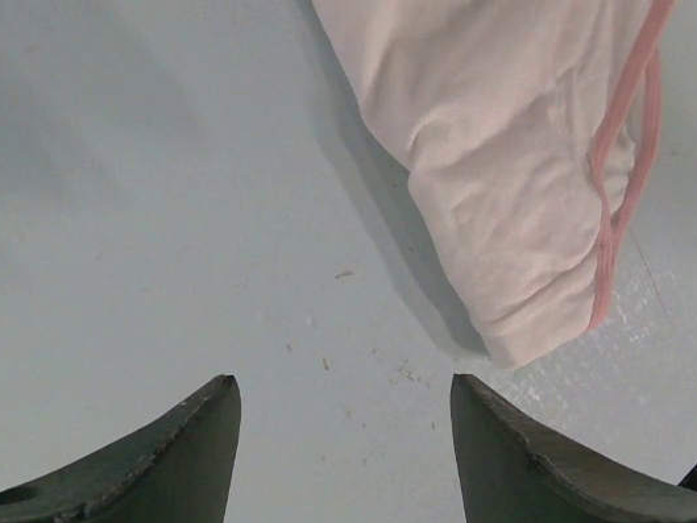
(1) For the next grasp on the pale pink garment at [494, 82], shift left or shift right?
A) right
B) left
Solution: A
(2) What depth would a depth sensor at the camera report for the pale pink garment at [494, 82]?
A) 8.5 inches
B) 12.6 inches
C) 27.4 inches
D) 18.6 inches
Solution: A
